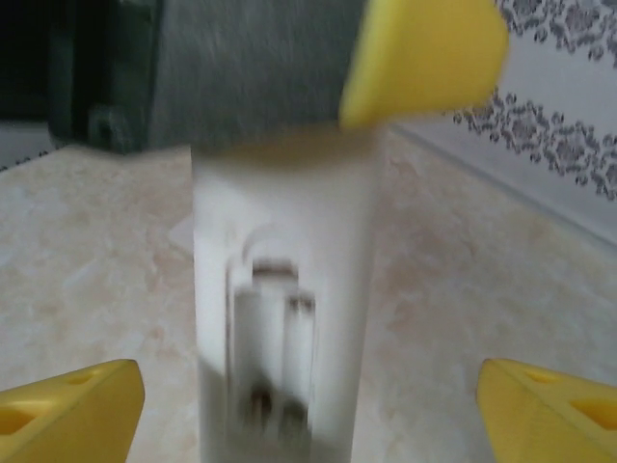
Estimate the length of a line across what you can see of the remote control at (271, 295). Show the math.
Actual span ≈ 4.7 cm
Edge pixels: (195, 295), (368, 295)
Apparent span = 368 - 195 = 173 px
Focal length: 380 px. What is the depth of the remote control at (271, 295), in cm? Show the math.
Distance = focal length × actual span / apparent span = 380 × 4.7 / 173 = 10.3 cm
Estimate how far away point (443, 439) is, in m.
0.308
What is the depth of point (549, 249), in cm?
44.3
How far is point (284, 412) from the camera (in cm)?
10.6
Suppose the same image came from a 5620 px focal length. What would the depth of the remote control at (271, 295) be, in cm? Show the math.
Distance = focal length × actual span / apparent span = 5620 × 4.7 / 173 = 152.7 cm
